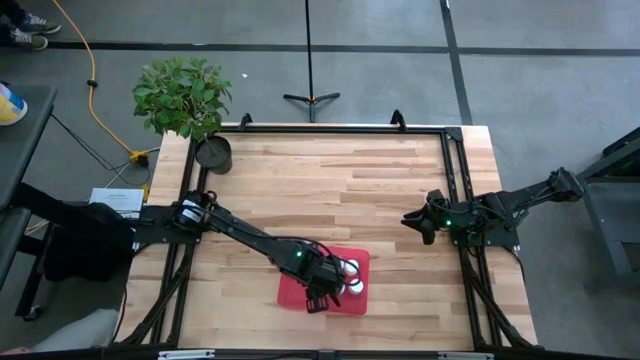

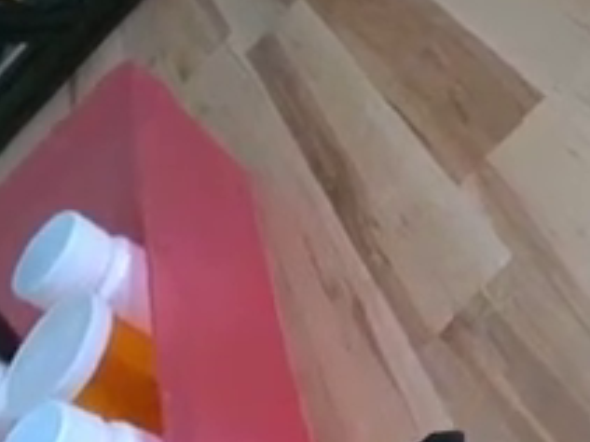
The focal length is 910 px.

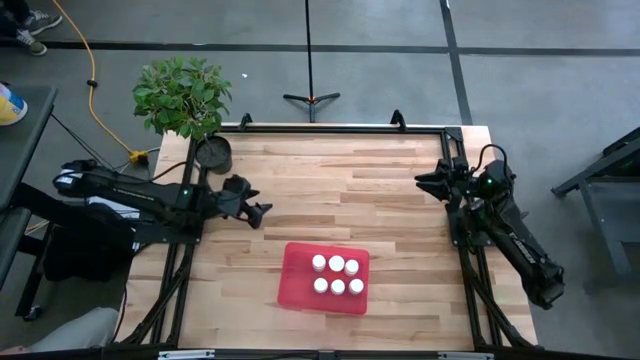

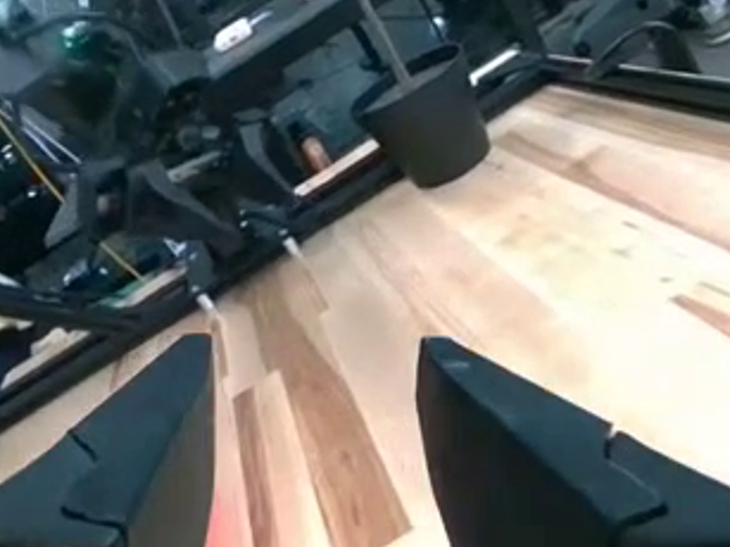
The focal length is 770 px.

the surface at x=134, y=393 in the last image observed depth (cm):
8.3
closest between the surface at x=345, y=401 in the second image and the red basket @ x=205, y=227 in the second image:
surface at x=345, y=401 in the second image
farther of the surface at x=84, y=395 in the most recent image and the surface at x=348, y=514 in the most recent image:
surface at x=84, y=395 in the most recent image
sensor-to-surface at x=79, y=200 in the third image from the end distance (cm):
45.7
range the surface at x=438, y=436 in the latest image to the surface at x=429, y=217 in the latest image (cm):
61.3
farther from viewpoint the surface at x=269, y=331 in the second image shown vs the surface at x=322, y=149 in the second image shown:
surface at x=322, y=149 in the second image shown
